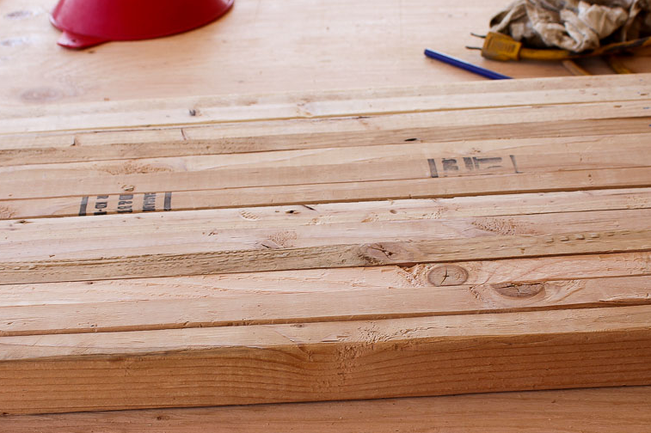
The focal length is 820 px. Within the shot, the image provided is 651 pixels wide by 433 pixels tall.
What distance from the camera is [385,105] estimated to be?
107cm

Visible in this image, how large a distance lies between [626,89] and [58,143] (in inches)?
28.8

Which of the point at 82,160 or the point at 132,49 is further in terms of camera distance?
the point at 132,49

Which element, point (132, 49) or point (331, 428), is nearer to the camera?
point (331, 428)

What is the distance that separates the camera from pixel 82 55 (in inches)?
54.2

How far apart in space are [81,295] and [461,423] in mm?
377

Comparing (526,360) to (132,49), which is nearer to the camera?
(526,360)

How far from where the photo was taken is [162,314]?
0.76 metres

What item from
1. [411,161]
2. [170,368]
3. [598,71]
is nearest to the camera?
[170,368]

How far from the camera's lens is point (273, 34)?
141 cm

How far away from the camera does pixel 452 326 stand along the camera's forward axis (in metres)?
0.74

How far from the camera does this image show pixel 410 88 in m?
1.12

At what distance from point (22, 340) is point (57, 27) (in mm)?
884

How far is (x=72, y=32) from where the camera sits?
141 centimetres

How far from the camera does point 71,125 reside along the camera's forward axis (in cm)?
105

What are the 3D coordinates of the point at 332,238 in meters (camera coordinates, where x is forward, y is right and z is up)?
(0.84, 0.01, -0.02)

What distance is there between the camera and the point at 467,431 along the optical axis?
0.73m

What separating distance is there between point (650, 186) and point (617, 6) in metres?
0.51

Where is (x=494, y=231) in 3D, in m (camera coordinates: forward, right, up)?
(0.85, 0.17, -0.02)

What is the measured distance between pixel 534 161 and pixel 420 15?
0.58 meters

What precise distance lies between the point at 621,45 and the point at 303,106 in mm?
524

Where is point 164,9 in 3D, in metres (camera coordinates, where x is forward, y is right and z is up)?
(1.41, -0.28, 0.36)

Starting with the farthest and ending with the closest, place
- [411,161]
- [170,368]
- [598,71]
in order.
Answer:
[598,71], [411,161], [170,368]
